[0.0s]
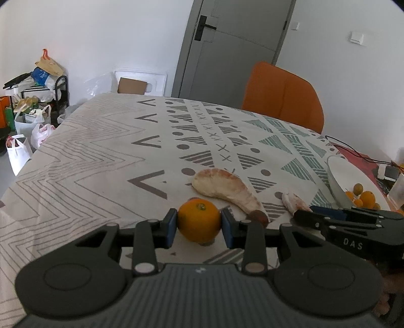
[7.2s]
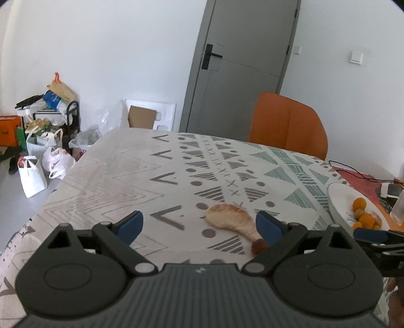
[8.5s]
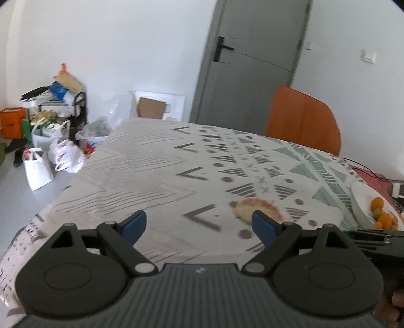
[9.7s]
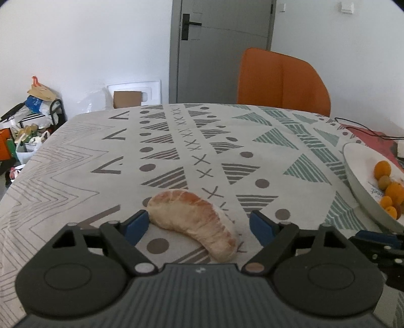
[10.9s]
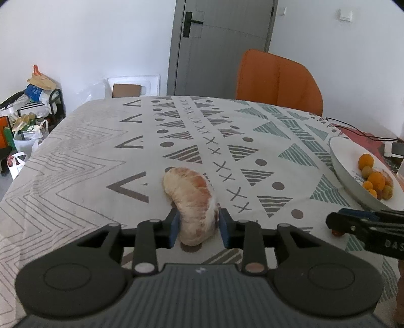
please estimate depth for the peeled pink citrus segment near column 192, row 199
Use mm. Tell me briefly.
Its depth is about 151 mm.

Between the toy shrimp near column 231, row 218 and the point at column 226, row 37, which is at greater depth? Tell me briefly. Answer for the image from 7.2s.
That would be the point at column 226, row 37.

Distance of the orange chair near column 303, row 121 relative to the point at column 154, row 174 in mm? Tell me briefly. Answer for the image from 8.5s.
Straight line: 793 mm.

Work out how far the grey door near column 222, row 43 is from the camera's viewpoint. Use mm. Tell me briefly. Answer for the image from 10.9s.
1349 mm.

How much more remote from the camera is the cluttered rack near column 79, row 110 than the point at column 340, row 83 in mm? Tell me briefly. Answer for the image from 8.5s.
401 mm, approximately.

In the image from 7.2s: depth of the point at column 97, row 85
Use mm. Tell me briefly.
About 1382 mm from the camera.

